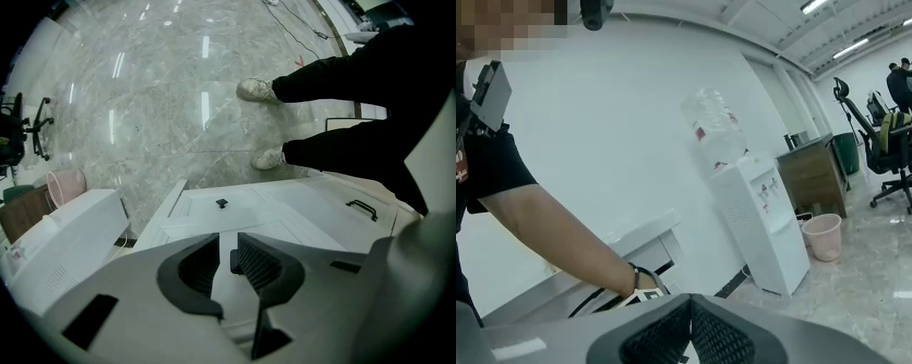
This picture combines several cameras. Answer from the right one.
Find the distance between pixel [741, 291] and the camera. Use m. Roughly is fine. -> 1.00 meters
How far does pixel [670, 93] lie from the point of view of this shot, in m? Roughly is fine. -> 1.34 meters
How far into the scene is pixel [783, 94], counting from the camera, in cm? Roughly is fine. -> 298 centimeters
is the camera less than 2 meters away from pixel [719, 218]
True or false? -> true
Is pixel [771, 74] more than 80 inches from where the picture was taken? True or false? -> true
